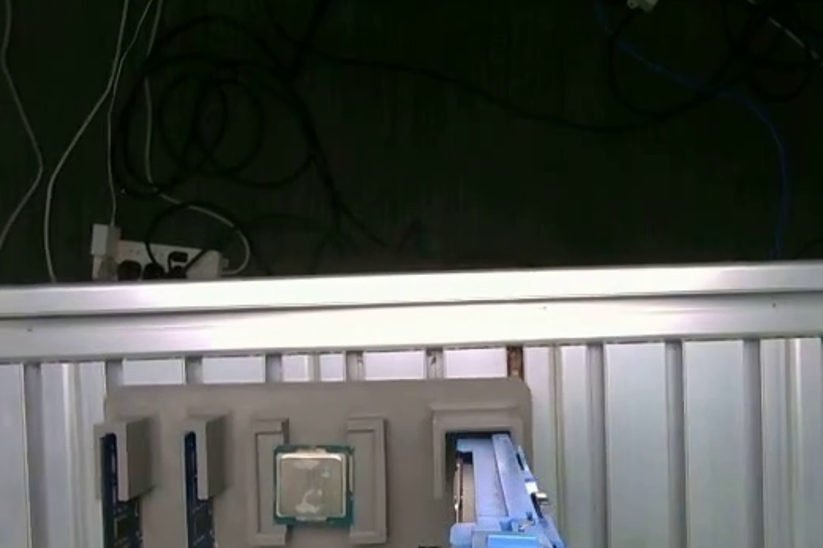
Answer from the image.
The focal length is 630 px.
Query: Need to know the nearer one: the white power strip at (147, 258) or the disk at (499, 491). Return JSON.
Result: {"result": "disk"}
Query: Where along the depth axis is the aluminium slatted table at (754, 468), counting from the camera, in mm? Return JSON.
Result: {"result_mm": 316}
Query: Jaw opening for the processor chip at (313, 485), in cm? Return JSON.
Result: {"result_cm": 4}
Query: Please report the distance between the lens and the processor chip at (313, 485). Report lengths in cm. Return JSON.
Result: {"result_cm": 29}
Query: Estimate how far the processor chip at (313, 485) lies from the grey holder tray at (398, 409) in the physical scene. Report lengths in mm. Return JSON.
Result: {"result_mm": 53}
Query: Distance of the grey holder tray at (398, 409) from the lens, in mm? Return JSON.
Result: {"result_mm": 303}
